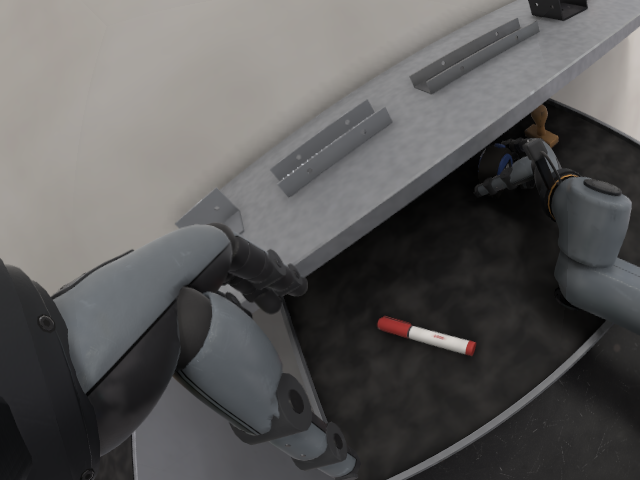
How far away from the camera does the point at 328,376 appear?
41.8 centimetres

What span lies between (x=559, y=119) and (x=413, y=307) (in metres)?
0.46

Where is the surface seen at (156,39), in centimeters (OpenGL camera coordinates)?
(-23.2, 28.5, -34.3)

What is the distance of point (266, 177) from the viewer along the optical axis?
448mm

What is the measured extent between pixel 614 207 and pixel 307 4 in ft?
1.53

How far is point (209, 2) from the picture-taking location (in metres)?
0.34

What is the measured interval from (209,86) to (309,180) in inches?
8.73

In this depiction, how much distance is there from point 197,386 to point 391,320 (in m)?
0.36

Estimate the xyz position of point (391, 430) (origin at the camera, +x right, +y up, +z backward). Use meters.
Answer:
(0.086, -0.230, -0.327)

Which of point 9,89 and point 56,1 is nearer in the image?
point 56,1

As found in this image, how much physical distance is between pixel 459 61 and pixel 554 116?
26.6 cm

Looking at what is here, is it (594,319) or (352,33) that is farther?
(352,33)

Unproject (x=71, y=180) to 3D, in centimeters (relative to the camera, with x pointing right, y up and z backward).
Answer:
(-41.6, 10.0, -40.8)

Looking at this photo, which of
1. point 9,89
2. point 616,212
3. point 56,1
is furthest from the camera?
point 9,89

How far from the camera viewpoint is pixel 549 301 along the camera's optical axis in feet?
1.03

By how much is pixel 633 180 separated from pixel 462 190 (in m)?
0.30

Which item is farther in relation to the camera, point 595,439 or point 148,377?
point 595,439

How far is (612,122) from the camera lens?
0.77 m

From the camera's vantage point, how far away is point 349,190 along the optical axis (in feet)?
1.08

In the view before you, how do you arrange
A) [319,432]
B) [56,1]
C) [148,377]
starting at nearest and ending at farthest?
[148,377]
[319,432]
[56,1]

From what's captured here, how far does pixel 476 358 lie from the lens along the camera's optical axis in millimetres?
328

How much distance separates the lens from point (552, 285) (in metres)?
0.32

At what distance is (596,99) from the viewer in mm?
675
